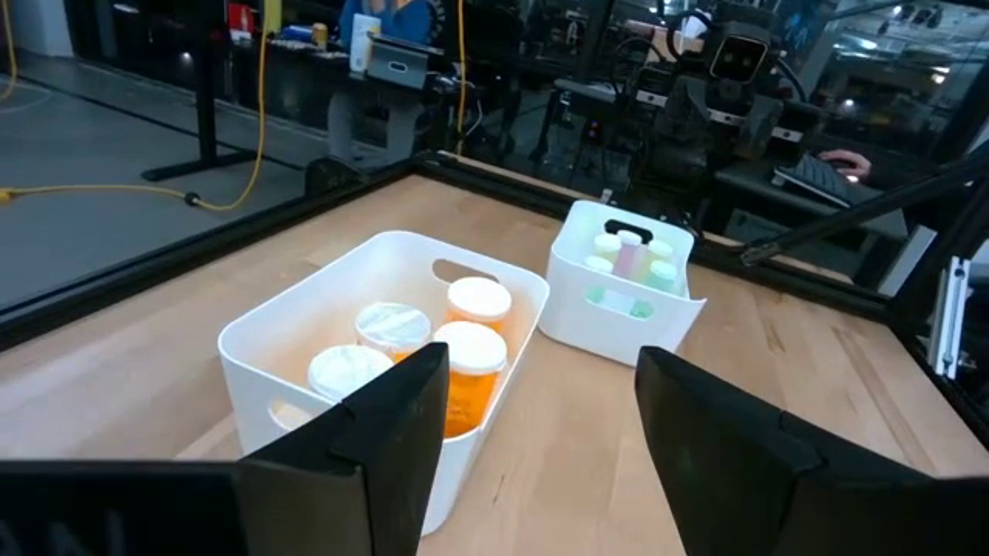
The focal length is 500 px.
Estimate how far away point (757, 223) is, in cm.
109.0
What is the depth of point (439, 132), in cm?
243.0
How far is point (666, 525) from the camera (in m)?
0.31
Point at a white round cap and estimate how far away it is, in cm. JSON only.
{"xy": [479, 295], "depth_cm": 36.1}
